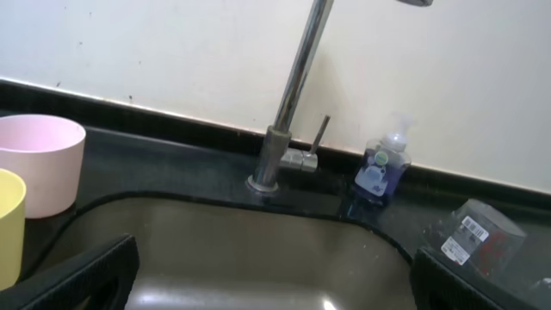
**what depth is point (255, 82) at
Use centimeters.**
46.3 centimeters

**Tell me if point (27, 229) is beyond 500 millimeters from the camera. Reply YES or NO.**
NO

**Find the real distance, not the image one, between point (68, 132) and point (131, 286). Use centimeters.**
26.0 centimeters

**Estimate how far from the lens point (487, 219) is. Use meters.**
0.379 meters

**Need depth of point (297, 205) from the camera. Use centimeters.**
41.1 centimeters

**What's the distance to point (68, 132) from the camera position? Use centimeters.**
28.4 centimeters

